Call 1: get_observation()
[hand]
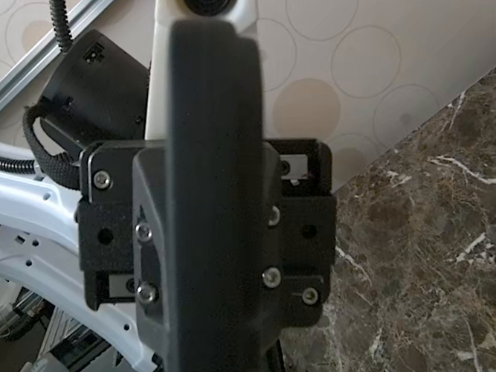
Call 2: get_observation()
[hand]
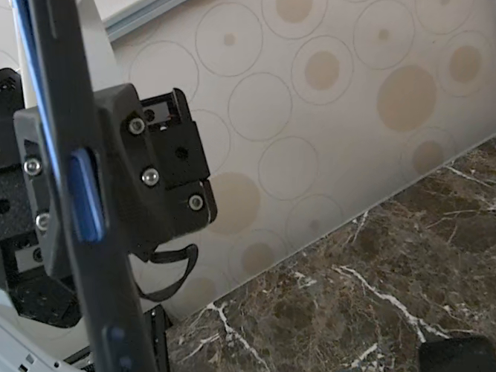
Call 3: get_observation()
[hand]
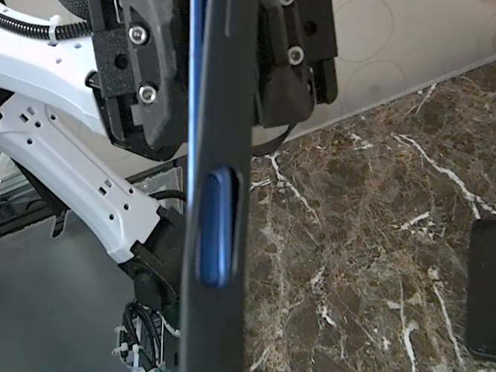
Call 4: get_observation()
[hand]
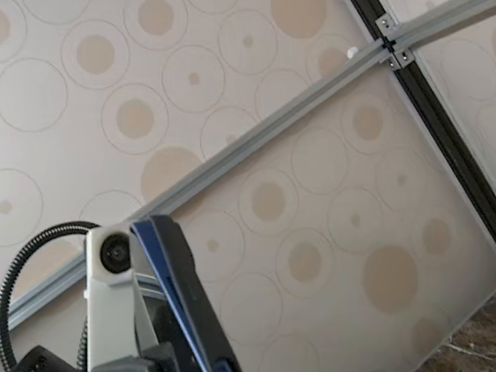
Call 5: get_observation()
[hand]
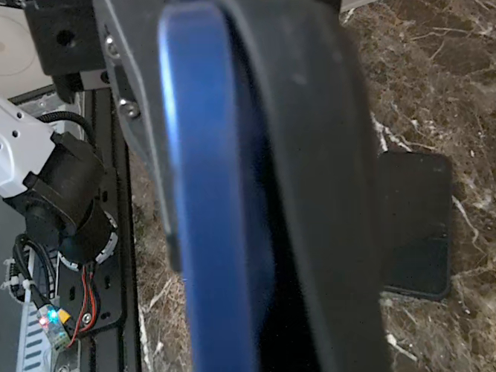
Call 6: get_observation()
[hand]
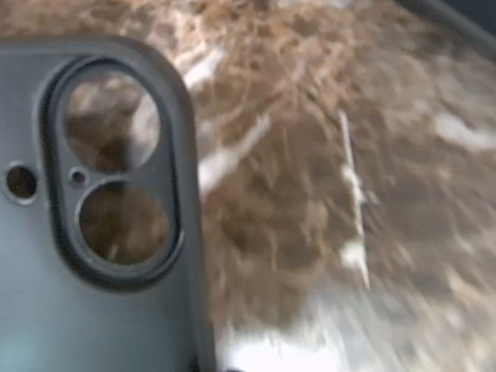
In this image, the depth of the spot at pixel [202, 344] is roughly 10 cm.
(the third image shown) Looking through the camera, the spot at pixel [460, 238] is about 59 cm away.
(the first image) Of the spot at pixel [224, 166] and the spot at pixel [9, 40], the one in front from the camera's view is the spot at pixel [224, 166].
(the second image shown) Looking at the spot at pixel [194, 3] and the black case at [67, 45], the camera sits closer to the black case at [67, 45].
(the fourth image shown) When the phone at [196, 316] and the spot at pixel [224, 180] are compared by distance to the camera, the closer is the phone at [196, 316].
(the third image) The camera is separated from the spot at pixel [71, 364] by 65 cm.
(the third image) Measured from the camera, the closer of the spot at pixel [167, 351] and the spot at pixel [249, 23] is the spot at pixel [249, 23].
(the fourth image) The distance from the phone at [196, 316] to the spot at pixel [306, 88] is 72 cm.
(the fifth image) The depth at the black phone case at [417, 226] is 51 cm.
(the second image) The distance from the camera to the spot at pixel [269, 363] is 66 cm.
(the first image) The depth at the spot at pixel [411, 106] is 78 cm.
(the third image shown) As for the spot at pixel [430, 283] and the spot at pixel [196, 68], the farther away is the spot at pixel [430, 283].
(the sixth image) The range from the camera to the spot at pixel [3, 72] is 9 cm.
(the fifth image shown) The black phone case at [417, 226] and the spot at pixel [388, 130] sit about 13 cm from each other.
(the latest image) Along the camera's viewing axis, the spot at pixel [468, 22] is 8 cm out.
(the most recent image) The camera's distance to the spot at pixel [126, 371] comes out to 11 cm.
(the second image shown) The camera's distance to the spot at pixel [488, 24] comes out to 82 cm.
